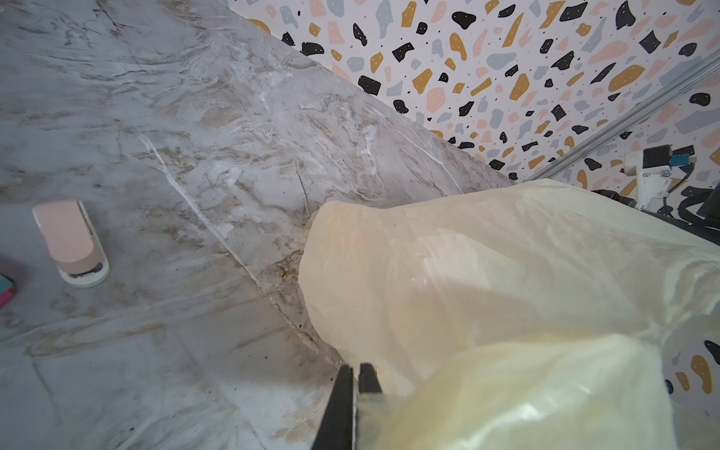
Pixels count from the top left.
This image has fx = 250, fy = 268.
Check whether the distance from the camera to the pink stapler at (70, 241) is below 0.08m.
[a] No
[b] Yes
a
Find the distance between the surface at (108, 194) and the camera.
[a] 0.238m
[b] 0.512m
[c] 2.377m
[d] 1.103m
a
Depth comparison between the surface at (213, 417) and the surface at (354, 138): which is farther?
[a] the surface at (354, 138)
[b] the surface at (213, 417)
a
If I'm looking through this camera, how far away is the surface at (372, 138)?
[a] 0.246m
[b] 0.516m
b
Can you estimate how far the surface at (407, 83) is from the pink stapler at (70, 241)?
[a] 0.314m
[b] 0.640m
b
